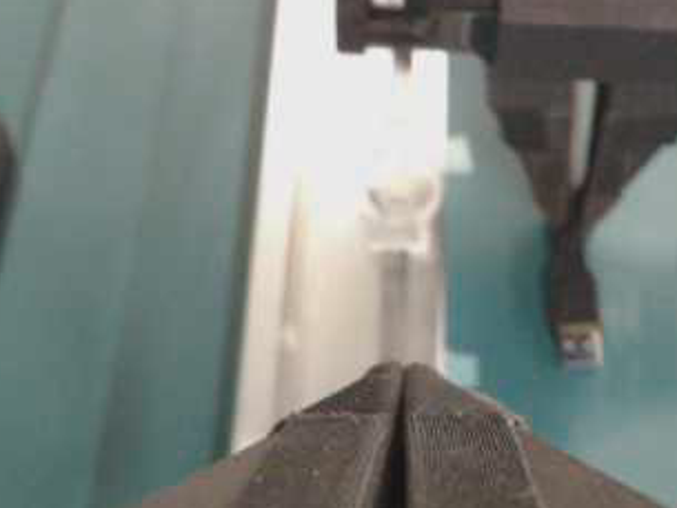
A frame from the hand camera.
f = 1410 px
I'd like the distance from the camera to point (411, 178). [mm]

About 455 mm.

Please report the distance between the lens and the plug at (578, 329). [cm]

Around 44.1 cm.

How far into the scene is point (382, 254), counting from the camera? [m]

Looks like 0.446 m.

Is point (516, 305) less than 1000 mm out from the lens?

Yep

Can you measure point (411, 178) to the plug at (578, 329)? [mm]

It's about 72 mm.

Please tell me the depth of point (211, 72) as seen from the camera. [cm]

52.9 cm.

